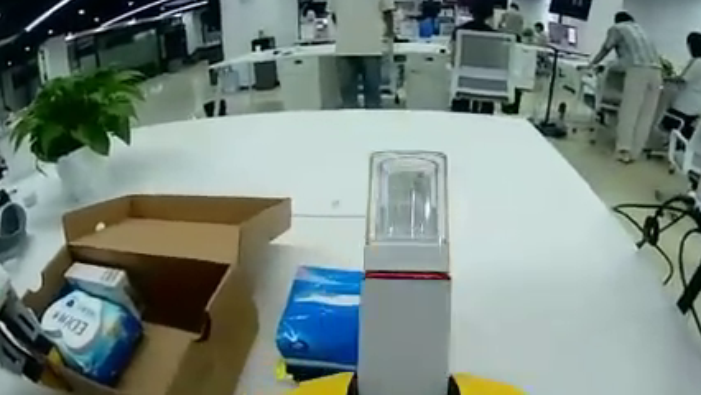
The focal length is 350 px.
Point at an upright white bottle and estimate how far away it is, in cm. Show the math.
Pixel: (402, 315)
Edge pixels: (359, 326), (449, 329)
Apparent size = √((449 - 359)² + (329 - 326)²) = 90 px
Real size ≈ 2.7 cm
Depth = focal length × real size / apparent size = 350 × 2.7 / 90 = 10.5 cm
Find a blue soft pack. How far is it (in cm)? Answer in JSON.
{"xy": [324, 315], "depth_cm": 28.4}
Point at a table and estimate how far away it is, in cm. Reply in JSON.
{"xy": [563, 264], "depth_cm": 43.0}
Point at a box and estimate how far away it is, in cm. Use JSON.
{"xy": [194, 372], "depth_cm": 21.2}
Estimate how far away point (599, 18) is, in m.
4.449
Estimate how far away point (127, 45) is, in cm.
399.9
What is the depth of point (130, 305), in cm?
31.0
